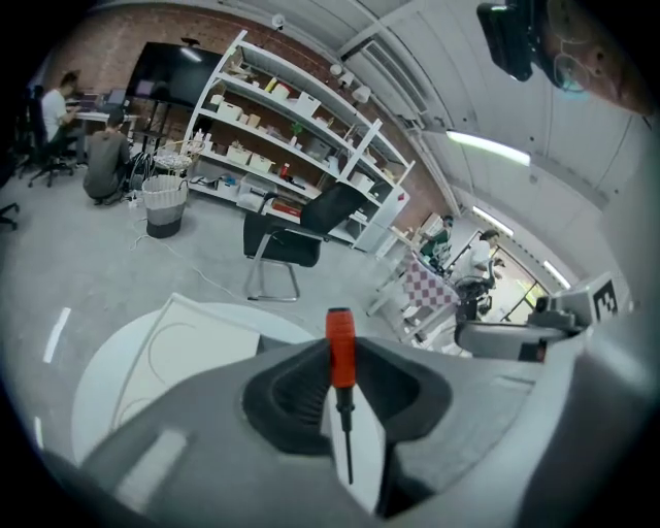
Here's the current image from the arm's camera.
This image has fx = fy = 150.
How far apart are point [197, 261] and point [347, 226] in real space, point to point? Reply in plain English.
The estimated distance from point [347, 226] to point [197, 261] is 2.77 metres.

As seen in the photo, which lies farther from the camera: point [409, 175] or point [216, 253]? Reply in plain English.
Of the two, point [409, 175] and point [216, 253], the farther is point [409, 175].

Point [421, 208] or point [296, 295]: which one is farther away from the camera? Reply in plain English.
Of point [421, 208] and point [296, 295], the one with the larger depth is point [421, 208].

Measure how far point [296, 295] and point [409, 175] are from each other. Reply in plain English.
From point [296, 295] to point [409, 175] it is 3.76 metres.

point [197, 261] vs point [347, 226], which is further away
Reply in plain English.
Of the pair point [197, 261] and point [347, 226], the one farther out is point [347, 226].

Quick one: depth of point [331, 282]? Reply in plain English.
Looking through the camera, point [331, 282] is about 1.85 metres away.

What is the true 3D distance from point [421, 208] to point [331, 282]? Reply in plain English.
The vector from point [421, 208] to point [331, 282] has a length of 3.99 metres.

